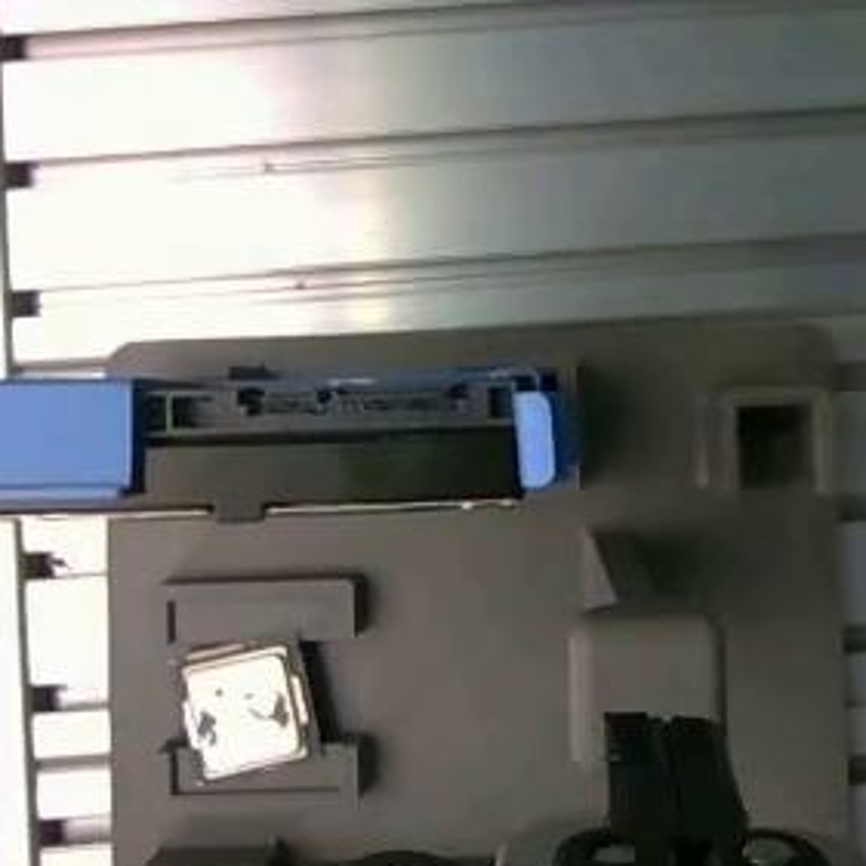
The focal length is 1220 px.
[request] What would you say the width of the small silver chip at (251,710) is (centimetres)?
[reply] That'd be about 3.7 centimetres.
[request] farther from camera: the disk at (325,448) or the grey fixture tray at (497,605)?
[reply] the grey fixture tray
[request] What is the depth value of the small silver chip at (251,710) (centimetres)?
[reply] Around 34.5 centimetres.
